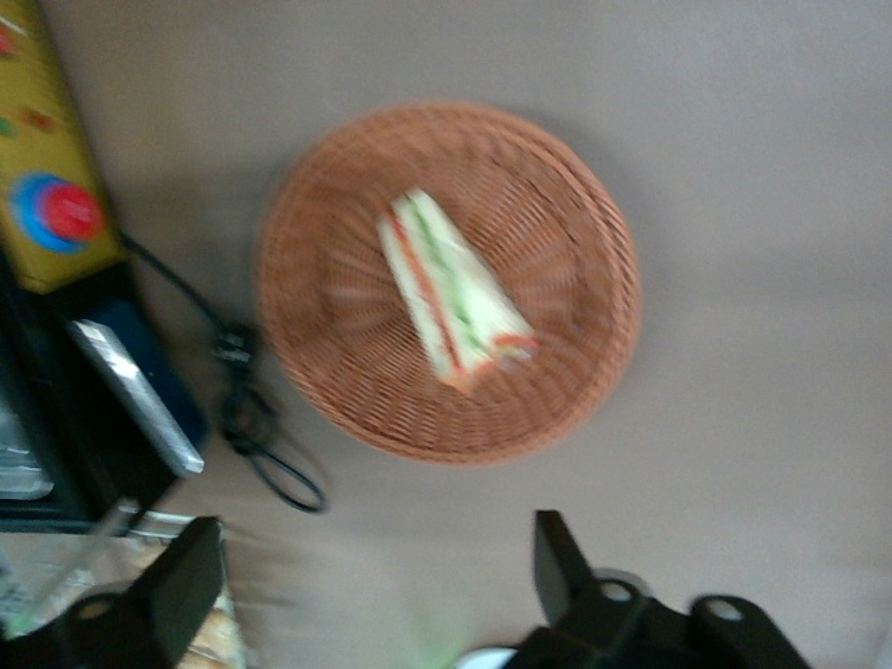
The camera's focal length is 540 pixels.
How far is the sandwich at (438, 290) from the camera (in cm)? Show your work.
True size ≈ 6.1 cm
Endpoints: (409, 308), (482, 266)
Size in pixels = sqrt((482 - 409)^2 + (308 - 266)^2) = 84 px
Distance from the camera = focal length * true size / size in pixels = 540 * 6.1 / 84 = 39.2 cm
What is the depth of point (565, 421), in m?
0.440
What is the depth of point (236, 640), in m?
0.679
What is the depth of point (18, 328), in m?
0.385
